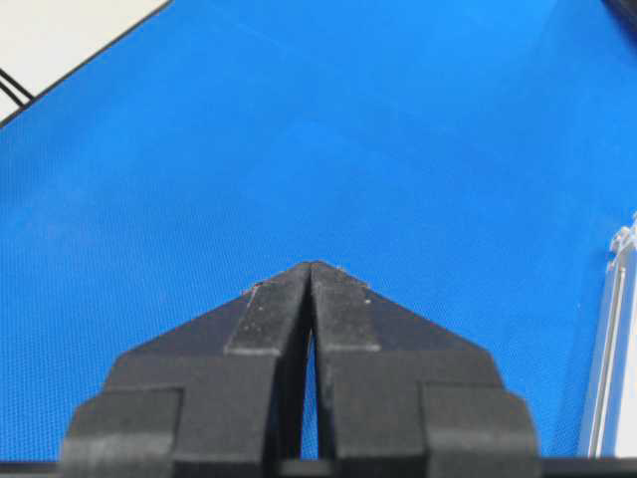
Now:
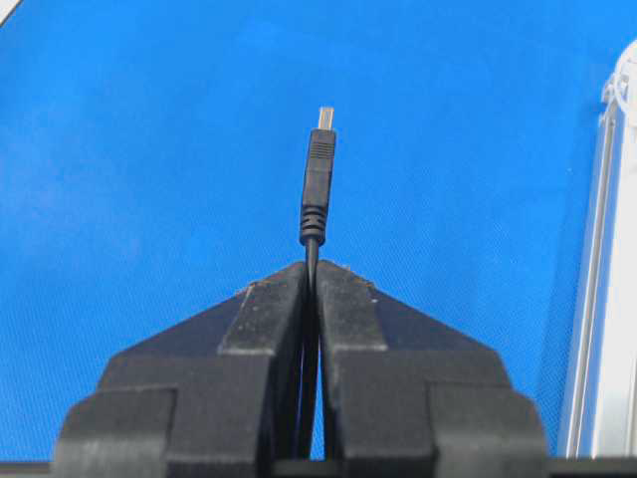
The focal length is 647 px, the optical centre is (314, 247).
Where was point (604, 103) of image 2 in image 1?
[613, 252]
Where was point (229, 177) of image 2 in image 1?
[260, 248]
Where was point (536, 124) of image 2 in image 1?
[550, 260]
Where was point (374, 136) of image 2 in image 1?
[401, 239]
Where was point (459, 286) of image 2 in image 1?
hidden
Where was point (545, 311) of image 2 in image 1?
[551, 434]
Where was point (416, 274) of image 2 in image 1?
hidden
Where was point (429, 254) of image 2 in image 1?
hidden
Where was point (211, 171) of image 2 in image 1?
[243, 239]
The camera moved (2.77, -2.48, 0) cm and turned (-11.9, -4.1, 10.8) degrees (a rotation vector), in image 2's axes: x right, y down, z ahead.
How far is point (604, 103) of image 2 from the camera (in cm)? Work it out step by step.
Same point in image 1: (613, 252)
Lens distortion: small
Without the rotation = (613, 252) rotated by (11.9, 4.1, -10.8) degrees = (663, 49)
Shift in x = 663 - 604 = 59 px
Pixels from centre = 663 - 314 = 349 px
Depth = (focal length · move right - pixels from centre · move ahead) / shift = (647 · 2.77 - 349 · 0) / 59 = (1792.19 - 0) / 59 = 1792.19 / 59 = 30.4 cm
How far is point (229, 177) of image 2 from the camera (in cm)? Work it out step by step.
Same point in image 1: (260, 248)
Lens distortion: small
Without the rotation = (260, 248) rotated by (11.9, 4.1, -10.8) degrees = (294, 119)
Shift in x = 294 - 229 = 65 px
Pixels from centre = 294 - 314 = -20 px
Depth = (focal length · move right - pixels from centre · move ahead) / shift = (647 · 2.77 - (-20) · 0) / 65 = (1792.19 - 0) / 65 = 1792.19 / 65 = 27.6 cm
